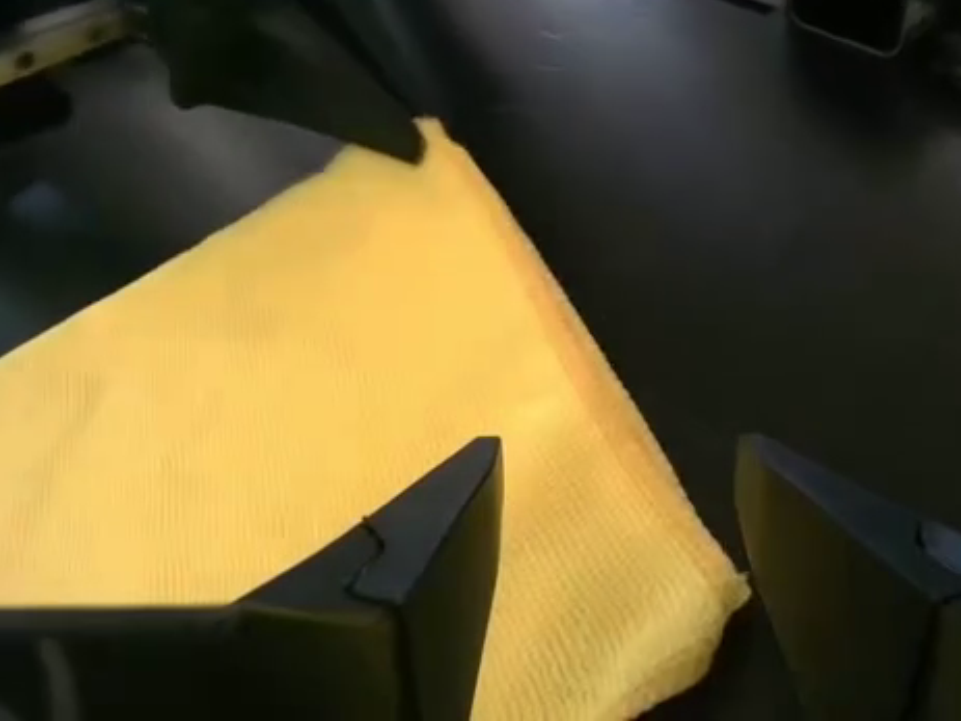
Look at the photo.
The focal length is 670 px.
Prompt: Is the gripper to the left of the yellow towel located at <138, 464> in the image? Yes or no?
Response: no

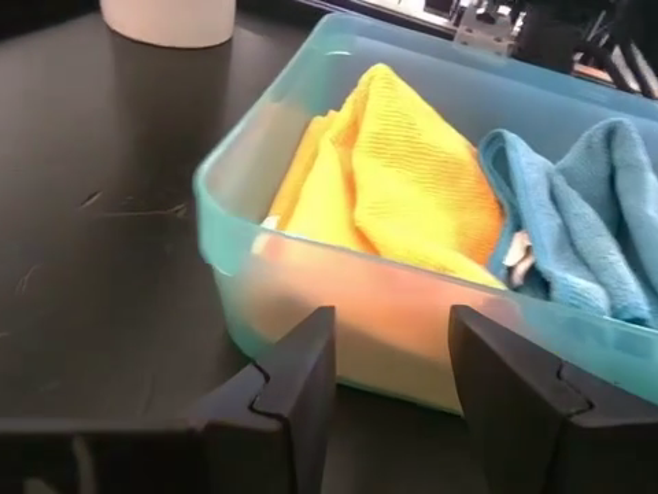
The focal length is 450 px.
Prompt: Is the gripper to the left of the light blue microfiber towel located at <614, 265> in the image? Yes or no?
Response: yes

